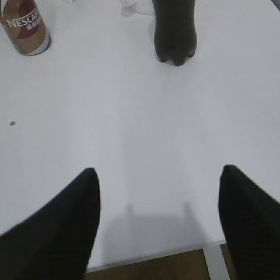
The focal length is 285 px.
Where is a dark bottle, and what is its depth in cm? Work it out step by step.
Location: (174, 30)
Edges: (154, 33), (195, 32)
Apparent size = √((195 - 154)² + (33 - 32)²) = 41 px
Real size ≈ 5.4 cm
Depth = focal length · real size / apparent size = 285 · 5.4 / 41 = 37.5 cm
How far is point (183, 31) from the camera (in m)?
0.36
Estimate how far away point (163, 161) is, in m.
0.32
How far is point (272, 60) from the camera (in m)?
0.40
